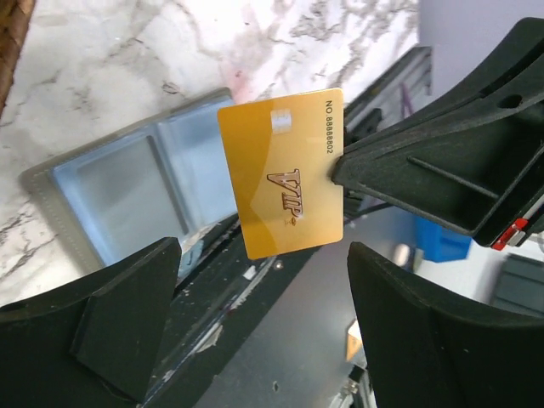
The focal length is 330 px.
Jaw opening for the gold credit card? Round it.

5cm.

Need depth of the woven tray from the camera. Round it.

11cm.

